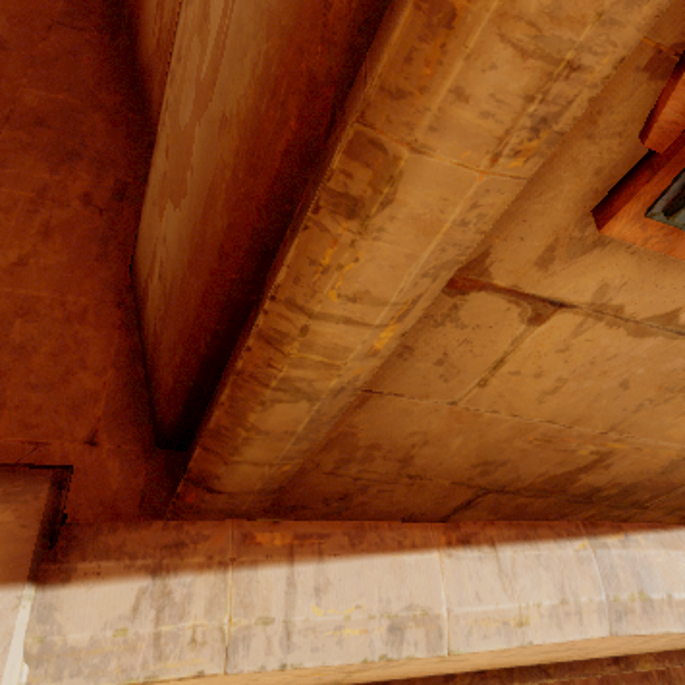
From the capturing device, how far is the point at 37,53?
3969mm

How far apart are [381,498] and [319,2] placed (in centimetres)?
209

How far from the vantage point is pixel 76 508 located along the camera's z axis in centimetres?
279

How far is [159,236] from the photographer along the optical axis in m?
2.67

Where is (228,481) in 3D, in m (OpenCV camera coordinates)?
(-0.38, 0.46, 2.31)

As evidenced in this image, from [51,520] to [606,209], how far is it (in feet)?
4.83

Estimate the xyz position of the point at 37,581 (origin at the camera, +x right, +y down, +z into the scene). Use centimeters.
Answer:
(-67, 52, 158)

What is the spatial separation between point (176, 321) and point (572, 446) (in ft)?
5.17

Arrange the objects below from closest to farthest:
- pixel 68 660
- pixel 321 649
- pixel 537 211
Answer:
pixel 537 211
pixel 68 660
pixel 321 649

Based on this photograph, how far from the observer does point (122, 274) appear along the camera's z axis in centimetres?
339

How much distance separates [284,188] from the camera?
5.27ft

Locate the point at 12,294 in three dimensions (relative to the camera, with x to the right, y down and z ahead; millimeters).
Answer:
(-1554, -261, 3139)

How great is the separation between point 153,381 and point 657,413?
212 centimetres

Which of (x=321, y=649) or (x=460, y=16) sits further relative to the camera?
(x=321, y=649)

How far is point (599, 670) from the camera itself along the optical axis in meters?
3.17

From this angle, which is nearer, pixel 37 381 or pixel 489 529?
pixel 489 529

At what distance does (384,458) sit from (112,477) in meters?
1.24

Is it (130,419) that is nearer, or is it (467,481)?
(467,481)

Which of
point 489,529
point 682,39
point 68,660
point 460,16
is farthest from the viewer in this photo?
point 489,529

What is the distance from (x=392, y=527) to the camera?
6.33 feet

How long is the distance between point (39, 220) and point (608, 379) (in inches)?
116

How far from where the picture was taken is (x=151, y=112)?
3.79 metres

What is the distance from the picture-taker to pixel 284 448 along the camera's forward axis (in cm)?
207
